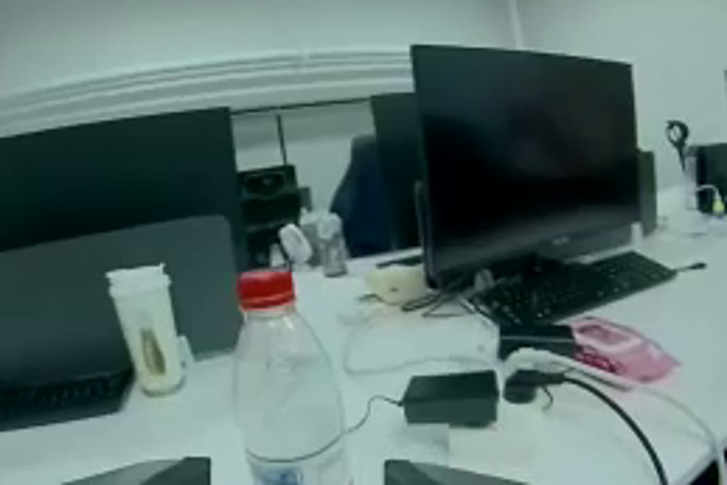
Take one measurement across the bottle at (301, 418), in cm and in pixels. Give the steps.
Actual size ~ 6.0 cm
Edges: (240, 429), (343, 411)
Apparent size = sqrt((343 - 240)**2 + (429 - 411)**2) = 105 px
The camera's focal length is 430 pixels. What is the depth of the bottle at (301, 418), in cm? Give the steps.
Distance = focal length * actual size / apparent size = 430 * 6.0 / 105 = 24.6 cm
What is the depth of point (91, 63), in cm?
283.5
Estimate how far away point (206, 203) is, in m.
0.840
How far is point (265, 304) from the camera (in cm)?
23.6
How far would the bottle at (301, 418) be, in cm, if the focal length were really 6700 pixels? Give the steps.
Distance = focal length * actual size / apparent size = 6700 * 6.0 / 105 = 382.9 cm
